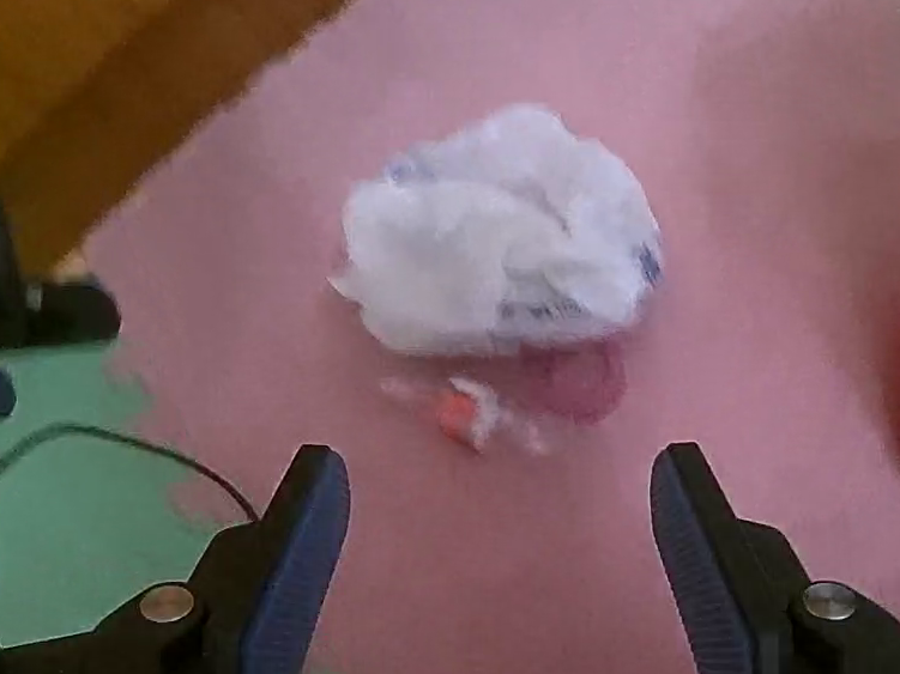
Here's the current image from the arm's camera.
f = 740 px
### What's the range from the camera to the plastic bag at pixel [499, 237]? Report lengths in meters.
0.349 meters.

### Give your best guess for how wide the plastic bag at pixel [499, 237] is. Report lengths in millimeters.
154 millimeters.

